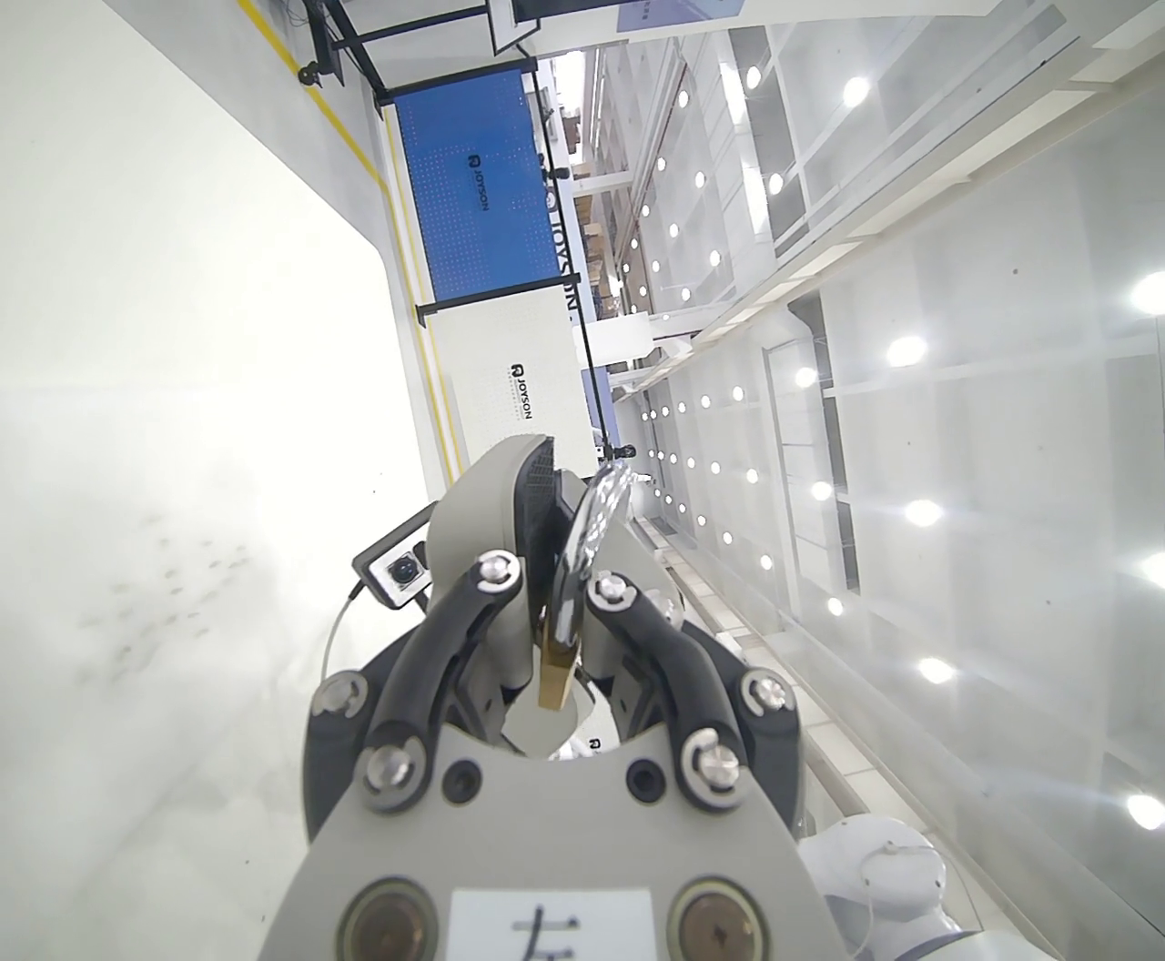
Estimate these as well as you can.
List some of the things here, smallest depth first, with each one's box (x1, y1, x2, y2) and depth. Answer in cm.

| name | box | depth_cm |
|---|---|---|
| small camera | [388, 554, 421, 587] | 25.1 |
| blue barrier panel | [395, 68, 559, 300] | 291.9 |
| white barrier panel | [427, 286, 597, 477] | 304.8 |

